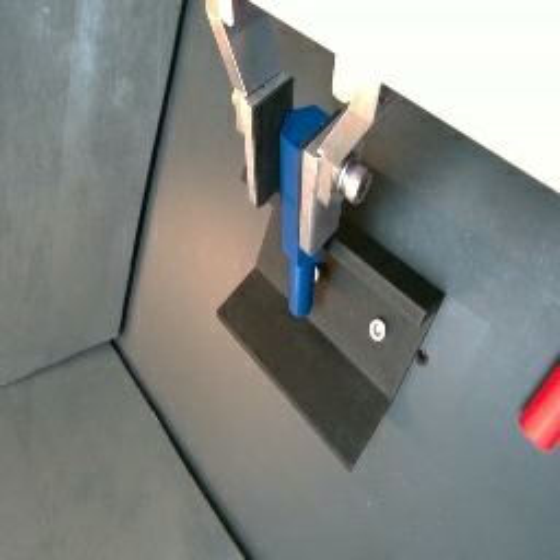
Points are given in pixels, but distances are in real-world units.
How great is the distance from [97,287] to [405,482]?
0.325m

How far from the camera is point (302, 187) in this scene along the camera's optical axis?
131 millimetres

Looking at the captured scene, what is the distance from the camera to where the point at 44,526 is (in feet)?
1.074

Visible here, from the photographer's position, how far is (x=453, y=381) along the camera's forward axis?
7.55 inches

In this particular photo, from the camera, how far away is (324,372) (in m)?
0.218

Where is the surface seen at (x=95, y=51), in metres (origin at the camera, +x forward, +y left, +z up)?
(0.293, 0.155, 0.149)

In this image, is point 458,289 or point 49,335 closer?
point 458,289

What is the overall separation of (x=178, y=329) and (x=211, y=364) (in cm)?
4.9

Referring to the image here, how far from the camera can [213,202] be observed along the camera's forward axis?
0.292m

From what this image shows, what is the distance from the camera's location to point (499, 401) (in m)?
0.179

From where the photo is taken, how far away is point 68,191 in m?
0.330

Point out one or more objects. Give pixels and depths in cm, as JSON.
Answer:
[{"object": "fixture", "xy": [329, 362], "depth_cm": 22.1}, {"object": "peg", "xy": [305, 208], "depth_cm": 13.4}]

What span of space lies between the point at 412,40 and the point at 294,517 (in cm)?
26.8

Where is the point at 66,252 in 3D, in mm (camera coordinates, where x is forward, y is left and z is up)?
(350, 214, 21)

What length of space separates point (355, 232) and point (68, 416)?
1.142 feet

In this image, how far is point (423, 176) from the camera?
193mm

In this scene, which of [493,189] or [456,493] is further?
[456,493]

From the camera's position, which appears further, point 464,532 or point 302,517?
point 302,517
